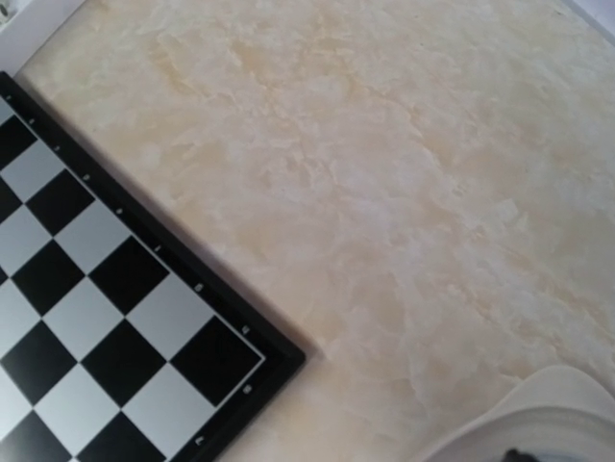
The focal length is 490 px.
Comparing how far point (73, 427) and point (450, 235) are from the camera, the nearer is point (73, 427).
